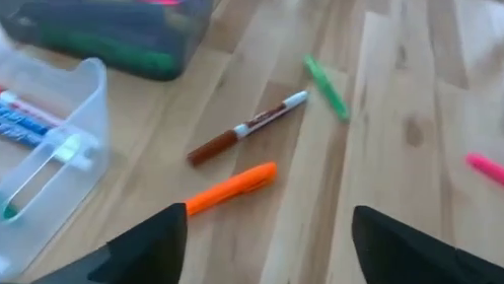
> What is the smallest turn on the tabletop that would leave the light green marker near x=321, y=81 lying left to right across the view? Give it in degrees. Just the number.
71
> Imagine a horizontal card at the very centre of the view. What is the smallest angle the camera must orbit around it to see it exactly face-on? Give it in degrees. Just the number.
39
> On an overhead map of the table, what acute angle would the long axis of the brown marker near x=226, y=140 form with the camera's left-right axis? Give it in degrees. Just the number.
42
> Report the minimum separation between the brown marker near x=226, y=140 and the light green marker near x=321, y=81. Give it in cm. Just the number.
2.4
